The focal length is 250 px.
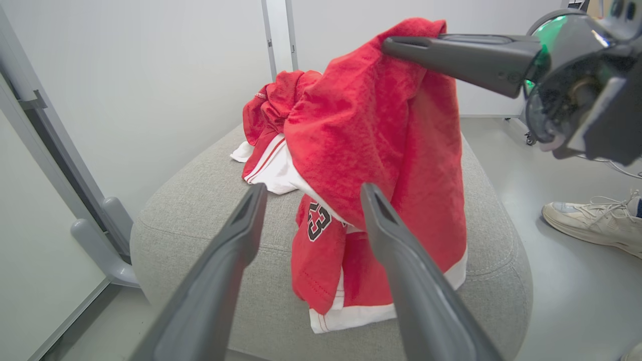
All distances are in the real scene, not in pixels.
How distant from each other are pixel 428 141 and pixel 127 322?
2.467 ft

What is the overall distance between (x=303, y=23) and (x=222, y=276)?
1488 millimetres

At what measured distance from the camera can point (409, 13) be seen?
1.134m

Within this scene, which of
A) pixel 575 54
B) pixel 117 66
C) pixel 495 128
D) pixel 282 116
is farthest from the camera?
pixel 495 128

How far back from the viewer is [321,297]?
0.620 feet

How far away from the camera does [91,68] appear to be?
51.0 centimetres

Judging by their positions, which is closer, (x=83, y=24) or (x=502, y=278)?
(x=502, y=278)

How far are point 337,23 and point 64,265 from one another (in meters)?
1.385

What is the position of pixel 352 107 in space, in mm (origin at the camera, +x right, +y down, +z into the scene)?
(18, -38, 145)

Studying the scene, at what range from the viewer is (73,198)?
19.52 inches

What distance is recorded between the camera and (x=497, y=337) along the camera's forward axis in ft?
0.774

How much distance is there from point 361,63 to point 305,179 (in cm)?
7.9

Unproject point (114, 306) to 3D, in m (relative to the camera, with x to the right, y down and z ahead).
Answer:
(-0.521, 0.337, 0.582)

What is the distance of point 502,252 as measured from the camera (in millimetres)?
253

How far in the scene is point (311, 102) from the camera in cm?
16.7

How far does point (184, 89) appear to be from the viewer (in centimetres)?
78.2

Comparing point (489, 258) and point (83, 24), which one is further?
point (83, 24)

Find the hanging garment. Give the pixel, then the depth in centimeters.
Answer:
(371, 125), 15.2 centimeters
